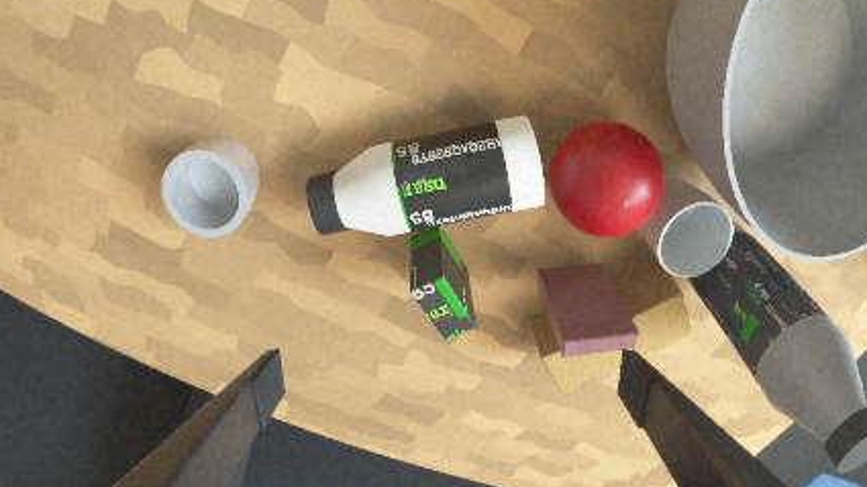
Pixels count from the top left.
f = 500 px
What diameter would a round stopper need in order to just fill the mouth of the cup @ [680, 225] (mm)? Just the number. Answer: 42
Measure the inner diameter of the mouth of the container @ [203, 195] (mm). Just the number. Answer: 38
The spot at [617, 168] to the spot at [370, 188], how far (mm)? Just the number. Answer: 107
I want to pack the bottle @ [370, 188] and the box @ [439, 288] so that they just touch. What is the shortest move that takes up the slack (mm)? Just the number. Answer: 12
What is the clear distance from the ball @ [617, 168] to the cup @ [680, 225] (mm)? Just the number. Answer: 7
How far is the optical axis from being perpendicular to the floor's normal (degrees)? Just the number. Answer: 60
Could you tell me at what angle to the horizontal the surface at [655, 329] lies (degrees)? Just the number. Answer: 0
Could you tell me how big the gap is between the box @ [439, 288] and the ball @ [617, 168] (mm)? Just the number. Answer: 60
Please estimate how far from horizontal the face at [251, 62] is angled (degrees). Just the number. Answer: 0
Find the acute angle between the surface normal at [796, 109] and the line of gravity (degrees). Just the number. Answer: 0
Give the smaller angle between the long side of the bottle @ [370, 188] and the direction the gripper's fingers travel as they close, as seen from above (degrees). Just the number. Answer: 11
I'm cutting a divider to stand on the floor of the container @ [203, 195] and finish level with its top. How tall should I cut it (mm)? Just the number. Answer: 23
